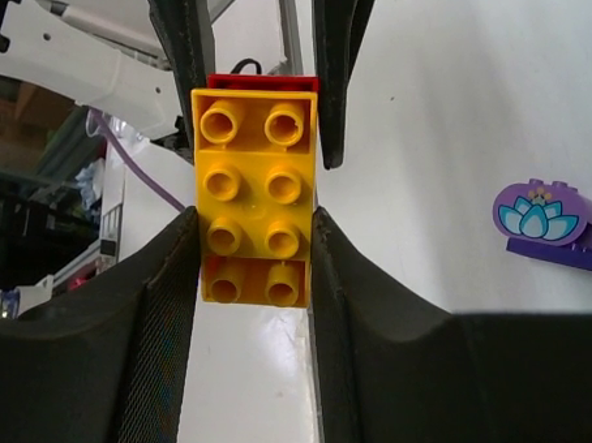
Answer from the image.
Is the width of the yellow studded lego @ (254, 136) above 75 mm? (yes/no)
no
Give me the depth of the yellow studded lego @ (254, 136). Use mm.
130 mm
